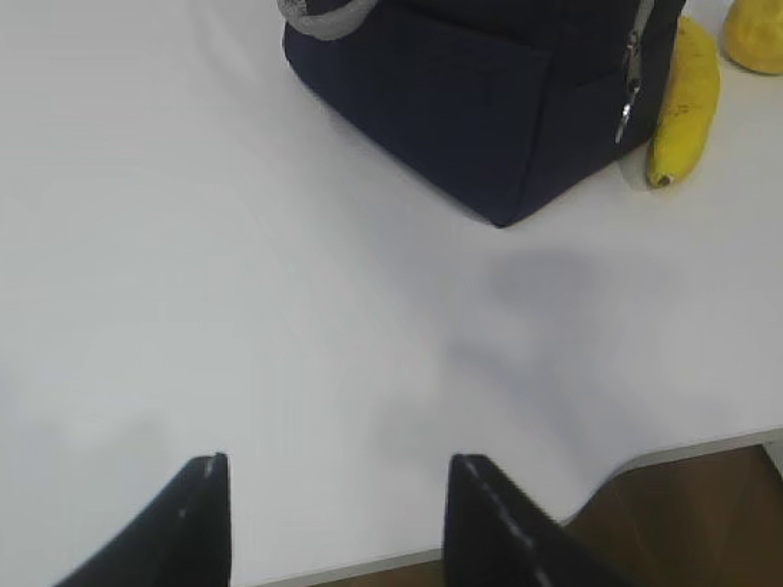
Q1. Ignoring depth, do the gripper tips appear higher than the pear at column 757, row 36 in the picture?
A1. No.

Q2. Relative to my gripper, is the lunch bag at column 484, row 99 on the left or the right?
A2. My answer: right.

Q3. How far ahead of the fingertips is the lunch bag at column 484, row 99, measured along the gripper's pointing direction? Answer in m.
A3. Around 0.22 m to go.

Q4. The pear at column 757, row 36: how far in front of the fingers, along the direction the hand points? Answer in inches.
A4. 13 in forward.

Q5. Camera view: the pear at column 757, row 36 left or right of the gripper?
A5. Right, judging by the image.

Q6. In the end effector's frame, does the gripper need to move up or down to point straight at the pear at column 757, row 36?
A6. Go up.

